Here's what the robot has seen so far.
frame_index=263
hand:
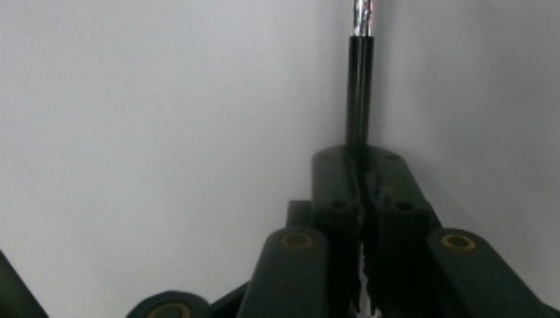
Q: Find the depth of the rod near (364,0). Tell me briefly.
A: 102 mm or so.
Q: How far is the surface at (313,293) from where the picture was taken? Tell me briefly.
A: It's 60 mm away.
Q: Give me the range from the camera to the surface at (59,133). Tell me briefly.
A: It's about 141 mm away.
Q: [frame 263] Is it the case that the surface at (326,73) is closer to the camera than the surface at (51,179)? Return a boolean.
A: True
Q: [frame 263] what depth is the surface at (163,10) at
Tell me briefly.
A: The depth is 123 mm.
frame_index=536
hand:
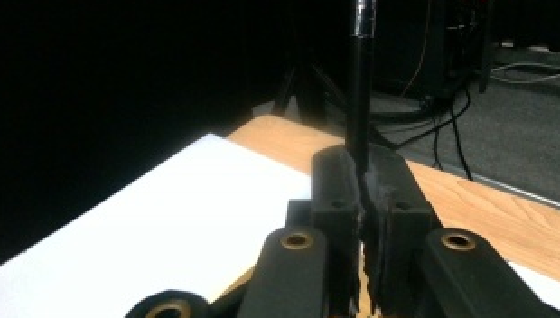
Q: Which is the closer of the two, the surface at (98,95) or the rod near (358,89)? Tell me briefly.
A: The rod near (358,89) is the nearer one.
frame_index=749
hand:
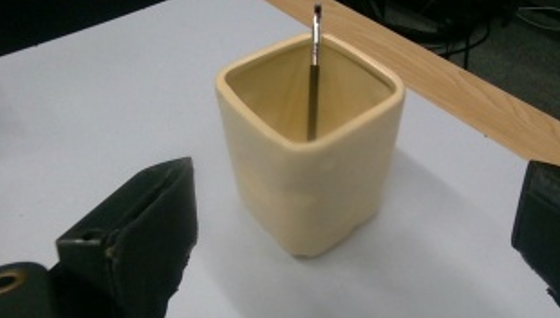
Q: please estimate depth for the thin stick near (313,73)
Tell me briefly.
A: About 235 mm from the camera.
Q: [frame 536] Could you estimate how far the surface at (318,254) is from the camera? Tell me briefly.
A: Approximately 69 mm.
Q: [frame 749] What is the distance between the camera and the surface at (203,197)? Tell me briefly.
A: It's 300 mm away.
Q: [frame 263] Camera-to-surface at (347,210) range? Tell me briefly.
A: Approximately 79 mm.
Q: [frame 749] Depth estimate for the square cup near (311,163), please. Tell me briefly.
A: Its depth is about 184 mm.
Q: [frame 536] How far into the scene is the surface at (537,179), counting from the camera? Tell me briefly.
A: 1180 mm or so.
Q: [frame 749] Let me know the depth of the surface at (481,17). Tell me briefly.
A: I'd say 1529 mm.
